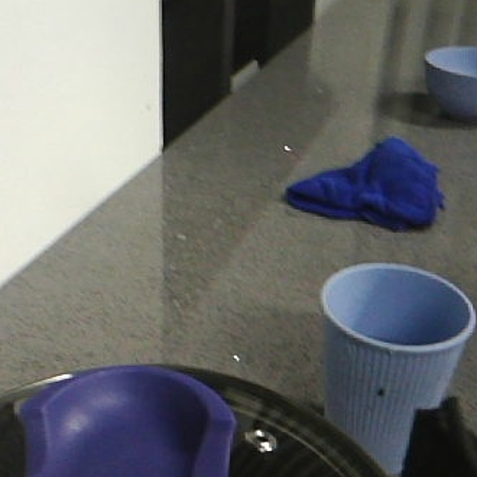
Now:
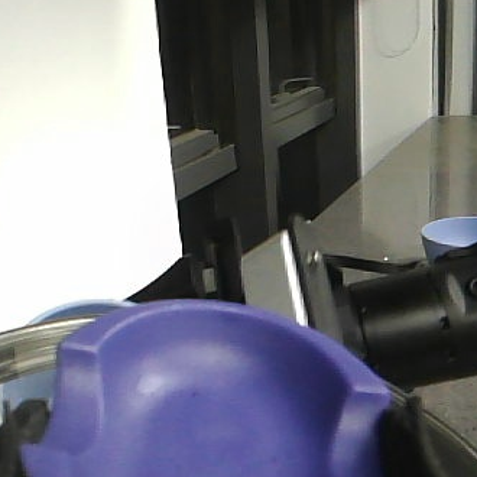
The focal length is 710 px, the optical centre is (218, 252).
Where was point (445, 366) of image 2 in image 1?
out of view
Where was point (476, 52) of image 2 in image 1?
out of view
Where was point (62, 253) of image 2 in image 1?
[31, 24]
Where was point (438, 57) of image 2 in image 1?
out of view
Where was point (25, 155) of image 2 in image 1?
out of view
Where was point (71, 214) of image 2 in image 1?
out of view
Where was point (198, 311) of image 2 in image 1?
moved
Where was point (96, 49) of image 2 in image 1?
out of view
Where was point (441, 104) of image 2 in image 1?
out of view
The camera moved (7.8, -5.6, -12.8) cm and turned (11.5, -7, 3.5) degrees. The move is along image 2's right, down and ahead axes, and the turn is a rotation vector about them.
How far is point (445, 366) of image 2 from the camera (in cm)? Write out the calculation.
In image 1: out of view, so can't triangulate
Depth ≈ 33.2 cm
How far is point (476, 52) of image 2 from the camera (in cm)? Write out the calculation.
In image 1: out of view, so can't triangulate
Depth ≈ 252.5 cm
